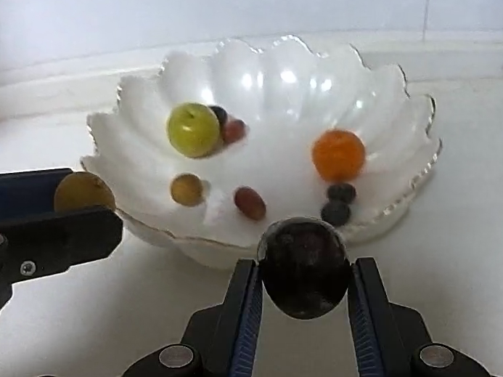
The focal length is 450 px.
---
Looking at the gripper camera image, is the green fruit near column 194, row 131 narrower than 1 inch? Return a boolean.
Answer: false
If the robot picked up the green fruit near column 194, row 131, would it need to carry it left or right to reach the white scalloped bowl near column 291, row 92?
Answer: right
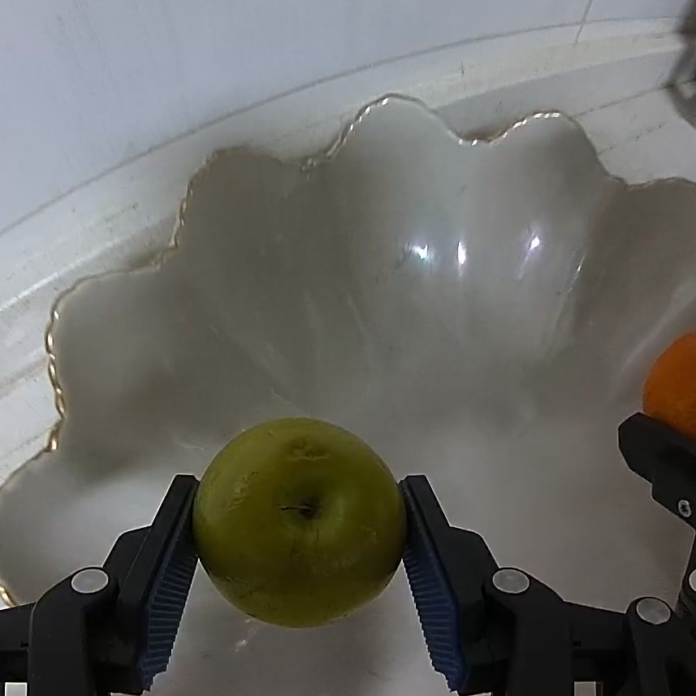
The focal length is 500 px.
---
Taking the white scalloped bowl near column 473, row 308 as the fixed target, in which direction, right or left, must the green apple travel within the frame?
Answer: right
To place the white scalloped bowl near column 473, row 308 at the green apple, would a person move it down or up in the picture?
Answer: down
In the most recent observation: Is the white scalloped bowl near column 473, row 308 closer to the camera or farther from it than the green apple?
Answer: farther
